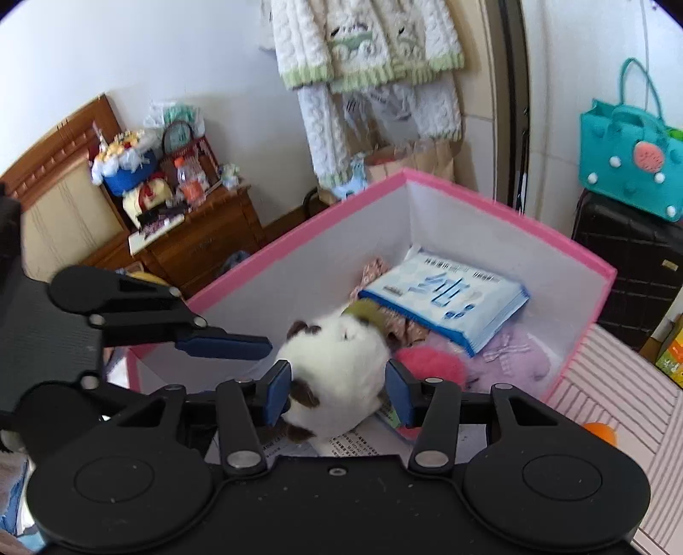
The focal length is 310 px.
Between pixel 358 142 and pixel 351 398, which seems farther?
pixel 358 142

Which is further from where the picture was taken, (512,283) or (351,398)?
(512,283)

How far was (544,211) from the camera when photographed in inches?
34.31

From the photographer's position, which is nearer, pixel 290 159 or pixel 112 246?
pixel 112 246

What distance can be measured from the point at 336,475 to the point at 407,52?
1.02 m

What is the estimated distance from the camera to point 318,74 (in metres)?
0.66

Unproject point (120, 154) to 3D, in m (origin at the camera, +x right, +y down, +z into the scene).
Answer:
(-0.723, -0.477, 0.804)

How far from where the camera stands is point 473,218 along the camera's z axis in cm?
24.3

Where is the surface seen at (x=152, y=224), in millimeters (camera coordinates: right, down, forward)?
(-639, -250, 951)

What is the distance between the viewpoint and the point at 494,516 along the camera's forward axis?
37 millimetres

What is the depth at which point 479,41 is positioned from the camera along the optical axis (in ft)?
2.30

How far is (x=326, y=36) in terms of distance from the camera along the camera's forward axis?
620mm

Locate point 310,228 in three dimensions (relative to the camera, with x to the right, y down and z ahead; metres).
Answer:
(-0.021, -0.055, 0.250)

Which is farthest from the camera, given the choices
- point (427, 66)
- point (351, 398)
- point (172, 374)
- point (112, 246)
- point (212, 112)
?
point (212, 112)

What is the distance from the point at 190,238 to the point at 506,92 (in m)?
1.22

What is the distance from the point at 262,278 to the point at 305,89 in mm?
742

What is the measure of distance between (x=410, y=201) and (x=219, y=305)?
0.20m

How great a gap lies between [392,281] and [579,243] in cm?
66.6

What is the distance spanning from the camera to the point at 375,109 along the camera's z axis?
1.25 metres

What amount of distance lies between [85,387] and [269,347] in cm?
11.9

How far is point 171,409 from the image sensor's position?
0.08 metres

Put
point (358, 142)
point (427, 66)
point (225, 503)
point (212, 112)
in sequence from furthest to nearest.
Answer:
point (358, 142), point (212, 112), point (427, 66), point (225, 503)

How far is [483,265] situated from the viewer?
10.37 inches
